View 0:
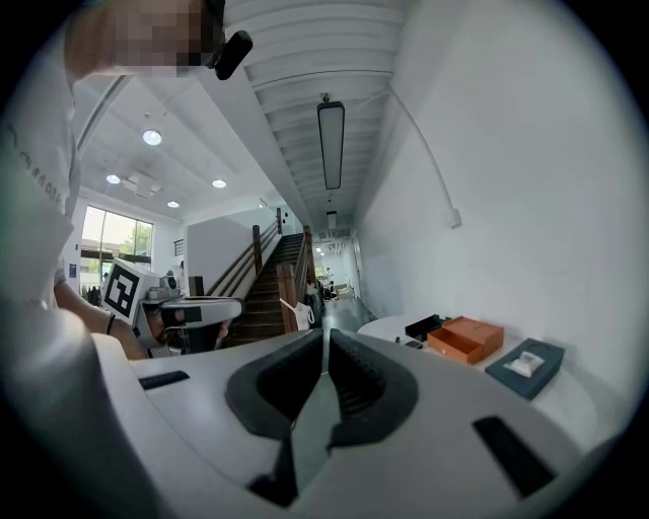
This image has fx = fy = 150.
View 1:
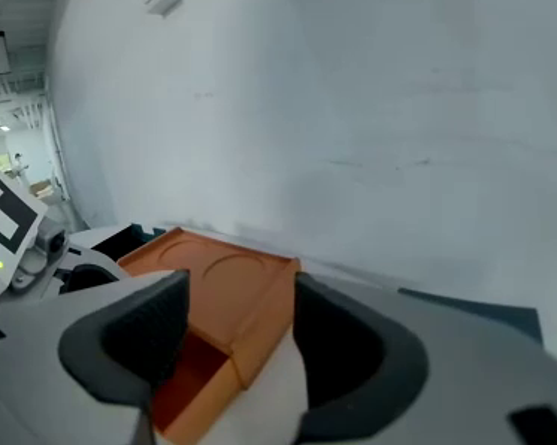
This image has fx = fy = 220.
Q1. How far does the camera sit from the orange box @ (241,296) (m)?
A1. 0.26

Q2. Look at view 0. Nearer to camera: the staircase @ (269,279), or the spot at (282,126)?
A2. spot at (282,126)

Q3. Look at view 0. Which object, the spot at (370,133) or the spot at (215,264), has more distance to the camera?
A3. spot at (215,264)

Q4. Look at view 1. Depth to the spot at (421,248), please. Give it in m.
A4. 0.30

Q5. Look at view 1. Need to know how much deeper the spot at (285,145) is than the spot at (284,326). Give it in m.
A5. 0.05

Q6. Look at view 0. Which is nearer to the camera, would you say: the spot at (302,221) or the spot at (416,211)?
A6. spot at (416,211)

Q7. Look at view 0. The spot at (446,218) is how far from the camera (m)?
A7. 0.71

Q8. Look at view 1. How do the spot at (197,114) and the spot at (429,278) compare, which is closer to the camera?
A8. spot at (429,278)

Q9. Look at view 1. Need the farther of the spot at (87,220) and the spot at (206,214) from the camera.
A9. spot at (87,220)

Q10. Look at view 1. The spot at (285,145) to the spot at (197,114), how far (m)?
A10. 0.22

